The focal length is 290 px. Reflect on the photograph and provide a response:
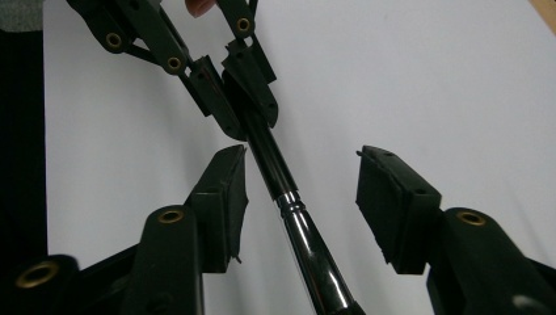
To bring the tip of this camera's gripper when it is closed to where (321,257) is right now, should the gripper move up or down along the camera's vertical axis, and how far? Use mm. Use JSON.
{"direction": "down", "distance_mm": 23}

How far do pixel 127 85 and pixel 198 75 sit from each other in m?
0.10

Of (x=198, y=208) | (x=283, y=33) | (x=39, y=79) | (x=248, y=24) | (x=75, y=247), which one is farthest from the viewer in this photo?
(x=283, y=33)

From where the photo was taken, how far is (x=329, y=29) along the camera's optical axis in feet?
0.83

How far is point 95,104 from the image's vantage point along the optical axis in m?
0.19

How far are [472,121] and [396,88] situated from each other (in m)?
0.07

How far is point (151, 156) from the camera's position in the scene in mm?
181

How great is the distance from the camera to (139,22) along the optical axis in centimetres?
10.5

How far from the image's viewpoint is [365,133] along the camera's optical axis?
221 millimetres

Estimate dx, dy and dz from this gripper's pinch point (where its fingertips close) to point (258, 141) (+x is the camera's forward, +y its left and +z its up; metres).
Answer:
(0.019, 0.017, 0.014)

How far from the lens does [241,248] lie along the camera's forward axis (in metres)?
0.17

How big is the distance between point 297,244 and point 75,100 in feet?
0.59

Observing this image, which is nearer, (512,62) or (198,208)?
(198,208)

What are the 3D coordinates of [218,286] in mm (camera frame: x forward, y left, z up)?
(162, 34, -74)

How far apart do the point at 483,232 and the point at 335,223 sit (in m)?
0.13

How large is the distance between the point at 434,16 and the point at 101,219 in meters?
0.35

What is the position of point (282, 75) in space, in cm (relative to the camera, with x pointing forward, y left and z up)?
(22.5, -0.4, 6.5)

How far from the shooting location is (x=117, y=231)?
0.533 feet

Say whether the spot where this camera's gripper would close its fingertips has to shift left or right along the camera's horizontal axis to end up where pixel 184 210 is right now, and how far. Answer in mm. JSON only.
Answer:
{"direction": "left", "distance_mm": 30}

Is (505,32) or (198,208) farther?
(505,32)

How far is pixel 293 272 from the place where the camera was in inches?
6.80

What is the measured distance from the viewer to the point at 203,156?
0.19 m

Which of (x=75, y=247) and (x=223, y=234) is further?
(x=75, y=247)

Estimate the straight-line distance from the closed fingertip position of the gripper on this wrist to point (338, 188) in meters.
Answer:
0.09

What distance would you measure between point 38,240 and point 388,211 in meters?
0.18

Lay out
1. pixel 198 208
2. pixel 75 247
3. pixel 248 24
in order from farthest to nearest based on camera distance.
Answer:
pixel 75 247
pixel 248 24
pixel 198 208

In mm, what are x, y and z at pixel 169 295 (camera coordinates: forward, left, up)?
(44, 17, -22)
